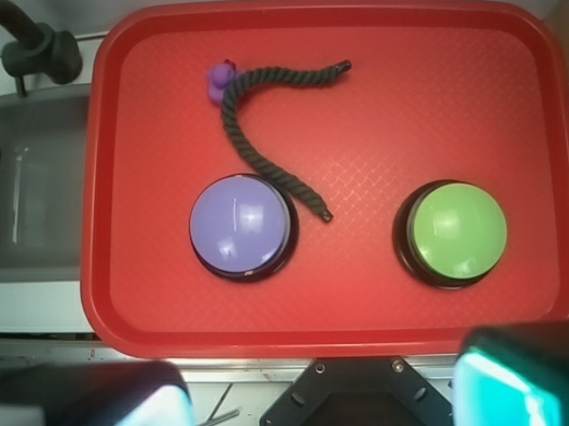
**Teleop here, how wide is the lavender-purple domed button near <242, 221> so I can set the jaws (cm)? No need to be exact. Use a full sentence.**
The lavender-purple domed button near <242, 221> is roughly 8 cm across.

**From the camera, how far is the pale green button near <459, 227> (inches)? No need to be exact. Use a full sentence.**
The estimated depth of the pale green button near <459, 227> from the camera is 10 in.

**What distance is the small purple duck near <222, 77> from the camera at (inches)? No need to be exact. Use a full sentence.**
From where the picture was taken, the small purple duck near <222, 77> is about 11 in away.

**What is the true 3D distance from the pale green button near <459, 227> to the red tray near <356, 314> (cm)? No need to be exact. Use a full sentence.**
The pale green button near <459, 227> and the red tray near <356, 314> are 10 cm apart.

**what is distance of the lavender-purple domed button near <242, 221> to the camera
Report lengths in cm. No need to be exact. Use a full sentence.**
The depth of the lavender-purple domed button near <242, 221> is 26 cm.

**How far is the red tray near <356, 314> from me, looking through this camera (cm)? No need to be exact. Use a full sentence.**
The red tray near <356, 314> lies at roughly 29 cm from the camera.

